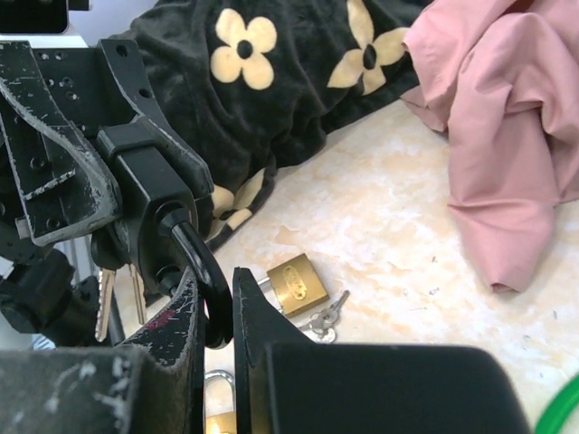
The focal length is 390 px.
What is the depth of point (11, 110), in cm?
18.7
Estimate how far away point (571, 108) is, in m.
0.333
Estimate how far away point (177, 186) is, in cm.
15.1
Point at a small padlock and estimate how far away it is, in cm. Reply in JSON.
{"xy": [294, 282], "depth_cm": 42.8}
